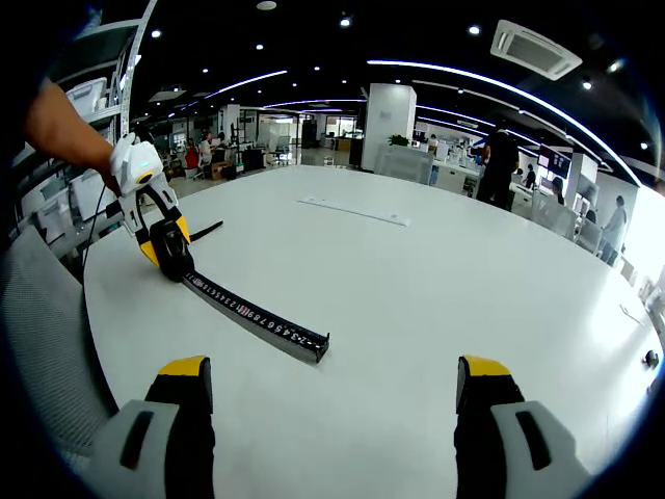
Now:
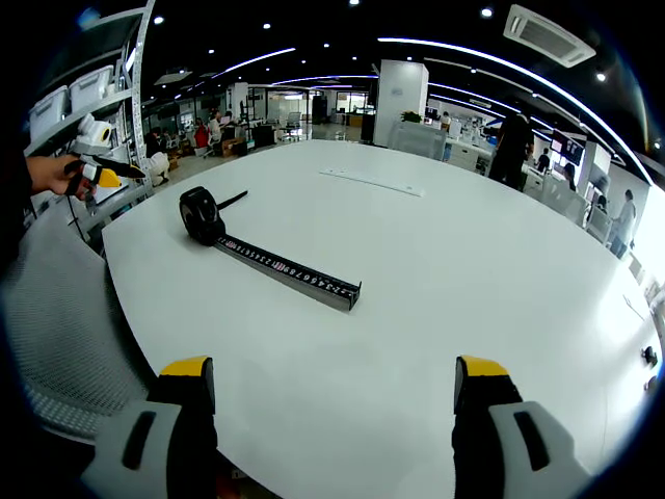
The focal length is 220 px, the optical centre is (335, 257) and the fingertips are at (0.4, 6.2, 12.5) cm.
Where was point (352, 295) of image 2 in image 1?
[319, 348]
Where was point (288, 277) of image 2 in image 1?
[251, 323]
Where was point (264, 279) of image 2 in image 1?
[229, 323]
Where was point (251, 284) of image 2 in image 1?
[217, 328]
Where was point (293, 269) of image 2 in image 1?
[257, 315]
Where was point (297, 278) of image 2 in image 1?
[261, 325]
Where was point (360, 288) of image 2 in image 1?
[328, 339]
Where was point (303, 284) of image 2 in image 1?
[267, 332]
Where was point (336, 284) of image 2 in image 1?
[302, 333]
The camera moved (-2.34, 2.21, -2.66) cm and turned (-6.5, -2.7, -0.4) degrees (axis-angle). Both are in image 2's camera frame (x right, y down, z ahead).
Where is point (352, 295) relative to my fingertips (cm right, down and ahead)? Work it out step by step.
In image 1: (319, 348)
Lens distortion: too large to triangulate
Depth by eye ≈ 22.4 cm
Right of the camera = (x - centre x) * depth / focal length = (352 - 335) * 22.4 / 220 = 1.7 cm
Down from the camera = (y - centre y) * depth / focal length = (295 - 257) * 22.4 / 220 = 3.9 cm
From the fingertips = (right, down, depth) - fingertips = (1.7, 3.9, 22.4) - (0.4, 6.2, 12.5) = (1.3, -2.3, 9.9) cm
Would closing now pinch that exact spot? no
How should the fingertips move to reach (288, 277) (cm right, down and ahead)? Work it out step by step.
In image 1: (251, 323)
Lens distortion: too large to triangulate
Depth by eye ≈ 25.3 cm
Right of the camera = (x - centre x) * depth / focal length = (288 - 335) * 25.3 / 220 = -5.4 cm
Down from the camera = (y - centre y) * depth / focal length = (277 - 257) * 25.3 / 220 = 2.3 cm
From the fingertips = (right, down, depth) - fingertips = (-5.4, 2.3, 25.3) - (0.4, 6.2, 12.5) = (-5.8, -3.9, 12.8) cm
Would closing now pinch that exact spot? no
